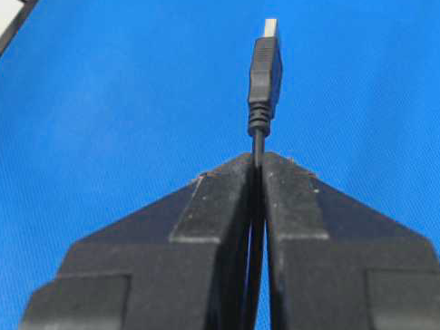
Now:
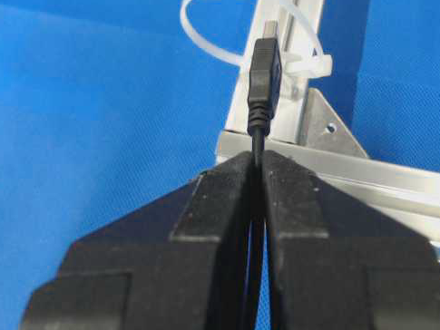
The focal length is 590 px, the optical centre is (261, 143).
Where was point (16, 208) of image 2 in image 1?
out of view
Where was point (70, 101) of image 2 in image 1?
out of view
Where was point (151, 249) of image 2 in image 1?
on the gripper
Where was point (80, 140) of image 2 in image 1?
out of view
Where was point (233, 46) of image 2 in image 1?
out of view
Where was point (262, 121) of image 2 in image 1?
moved
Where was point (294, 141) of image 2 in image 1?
out of view
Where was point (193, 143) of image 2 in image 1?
out of view
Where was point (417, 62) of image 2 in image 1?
out of view
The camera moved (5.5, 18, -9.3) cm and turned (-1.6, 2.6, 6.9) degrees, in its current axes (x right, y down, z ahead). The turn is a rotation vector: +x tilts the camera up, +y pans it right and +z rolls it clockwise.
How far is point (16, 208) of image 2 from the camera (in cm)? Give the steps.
In image 1: out of view, so can't triangulate
Estimated depth: about 24.5 cm
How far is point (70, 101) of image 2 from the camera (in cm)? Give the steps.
In image 1: out of view, so can't triangulate
Estimated depth: about 26.8 cm
